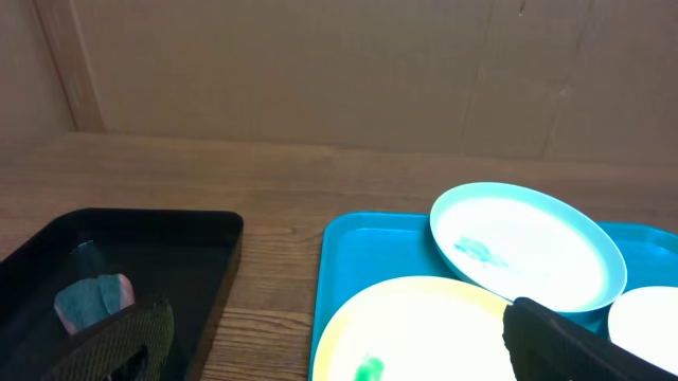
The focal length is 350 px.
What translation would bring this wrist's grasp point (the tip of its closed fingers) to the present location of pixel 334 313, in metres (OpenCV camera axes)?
(-0.005, 0.072, 0.202)

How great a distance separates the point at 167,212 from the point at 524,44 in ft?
1.812

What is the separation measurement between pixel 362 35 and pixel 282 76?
5.81 inches

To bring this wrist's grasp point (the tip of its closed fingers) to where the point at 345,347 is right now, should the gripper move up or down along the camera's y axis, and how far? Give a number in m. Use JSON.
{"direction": "down", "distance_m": 0.085}

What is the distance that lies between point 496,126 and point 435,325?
0.422 meters

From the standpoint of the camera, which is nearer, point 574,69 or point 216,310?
point 216,310

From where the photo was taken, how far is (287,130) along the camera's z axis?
62.2 centimetres

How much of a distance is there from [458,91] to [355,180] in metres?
0.234

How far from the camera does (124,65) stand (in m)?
0.584

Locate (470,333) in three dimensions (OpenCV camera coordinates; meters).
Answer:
(0.107, 0.117, 0.282)

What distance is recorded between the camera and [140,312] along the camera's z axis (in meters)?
0.080

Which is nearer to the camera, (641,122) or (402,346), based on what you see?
(402,346)

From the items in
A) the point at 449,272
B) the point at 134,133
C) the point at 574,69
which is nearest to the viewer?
the point at 449,272

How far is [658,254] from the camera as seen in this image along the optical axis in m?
0.382

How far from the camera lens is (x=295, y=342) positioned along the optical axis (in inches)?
10.76

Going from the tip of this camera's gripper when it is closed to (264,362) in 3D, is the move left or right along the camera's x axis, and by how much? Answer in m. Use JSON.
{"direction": "left", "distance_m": 0.057}

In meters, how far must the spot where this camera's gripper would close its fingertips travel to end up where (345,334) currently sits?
0.190

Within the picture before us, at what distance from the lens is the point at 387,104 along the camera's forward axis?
1.922ft

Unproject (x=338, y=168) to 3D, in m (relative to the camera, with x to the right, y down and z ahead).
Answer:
(-0.004, -0.036, 0.546)

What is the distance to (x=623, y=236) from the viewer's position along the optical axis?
40.1 cm

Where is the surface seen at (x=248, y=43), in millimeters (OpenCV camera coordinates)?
(-149, -239, 553)

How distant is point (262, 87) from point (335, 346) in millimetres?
461

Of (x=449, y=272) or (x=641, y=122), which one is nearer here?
(x=449, y=272)

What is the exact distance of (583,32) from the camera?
0.512 meters

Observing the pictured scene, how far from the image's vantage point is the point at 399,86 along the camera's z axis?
22.42 inches

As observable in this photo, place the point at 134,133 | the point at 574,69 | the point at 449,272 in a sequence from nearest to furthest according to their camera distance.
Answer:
1. the point at 449,272
2. the point at 574,69
3. the point at 134,133

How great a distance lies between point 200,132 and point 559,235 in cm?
58.7
